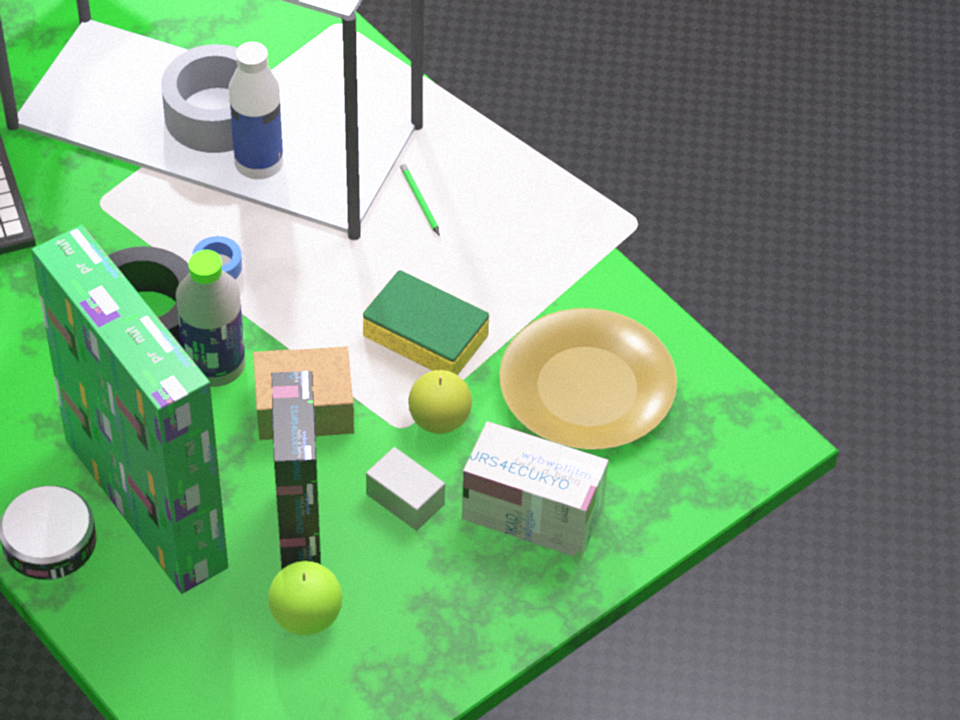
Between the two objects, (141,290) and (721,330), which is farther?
(721,330)

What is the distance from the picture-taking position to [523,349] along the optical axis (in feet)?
7.97

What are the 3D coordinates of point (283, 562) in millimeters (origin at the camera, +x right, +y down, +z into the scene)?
(-176, 181, 2261)

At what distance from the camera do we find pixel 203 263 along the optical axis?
2.31m

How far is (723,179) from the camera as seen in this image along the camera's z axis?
11.213 ft

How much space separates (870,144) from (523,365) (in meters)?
1.19

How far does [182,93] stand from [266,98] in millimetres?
167

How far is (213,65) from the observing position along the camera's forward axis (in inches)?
102.88

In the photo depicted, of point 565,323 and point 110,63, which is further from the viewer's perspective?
point 110,63

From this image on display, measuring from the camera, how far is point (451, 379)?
2.35 meters

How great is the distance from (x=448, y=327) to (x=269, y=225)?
241 millimetres

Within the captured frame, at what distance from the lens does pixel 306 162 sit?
2.58 metres

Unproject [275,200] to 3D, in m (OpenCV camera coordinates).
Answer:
(-0.206, -0.161, 2.546)

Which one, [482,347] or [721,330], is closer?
[482,347]

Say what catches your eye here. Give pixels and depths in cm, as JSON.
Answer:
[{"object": "plate", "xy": [588, 378], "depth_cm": 242.1}]

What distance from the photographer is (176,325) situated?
2.39m

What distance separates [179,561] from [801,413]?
1.17 m

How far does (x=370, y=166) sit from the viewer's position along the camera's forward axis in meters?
2.58
